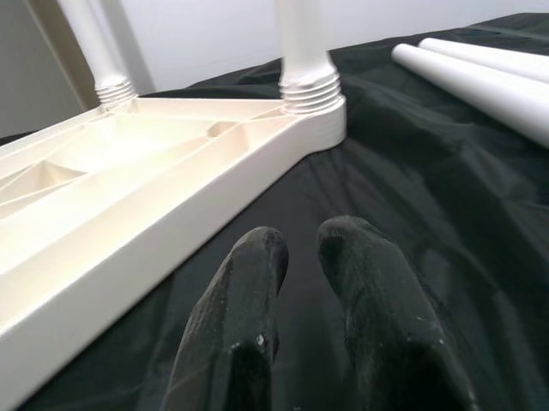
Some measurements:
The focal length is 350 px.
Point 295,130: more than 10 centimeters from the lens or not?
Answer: Yes.
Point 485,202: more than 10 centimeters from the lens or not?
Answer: Yes.
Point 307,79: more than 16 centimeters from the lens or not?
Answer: Yes.
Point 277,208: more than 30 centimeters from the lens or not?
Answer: No.
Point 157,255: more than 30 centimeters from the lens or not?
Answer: No.
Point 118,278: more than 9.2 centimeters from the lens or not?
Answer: Yes.
